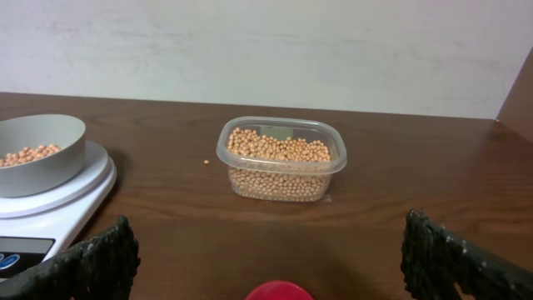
Must the jaws be moved left so they line up with the bowl @ (32, 177)? Yes or no? yes
Horizontal alignment with the scale @ (45, 217) requires moving which way, left or right? left
Going 28 cm along the direction the fingers point: short of the scale @ (45, 217) still? Yes or no? no
